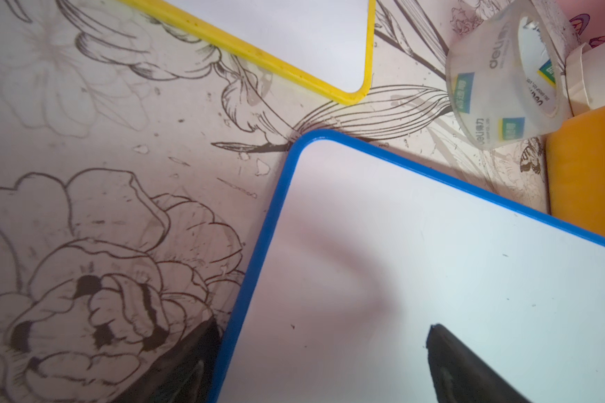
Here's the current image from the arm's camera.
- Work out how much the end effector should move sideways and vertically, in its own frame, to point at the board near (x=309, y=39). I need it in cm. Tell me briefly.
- Move the gripper 0.7 centimeters left and 10.5 centimeters up.
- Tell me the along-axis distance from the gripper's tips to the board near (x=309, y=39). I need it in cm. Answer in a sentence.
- For the fingertips to be even with the board near (x=309, y=39), the arm must advance 8.7 centimeters.
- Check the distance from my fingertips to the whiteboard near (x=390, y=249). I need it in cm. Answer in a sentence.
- Measured from the fingertips, the whiteboard near (x=390, y=249) is 5.4 centimeters away.
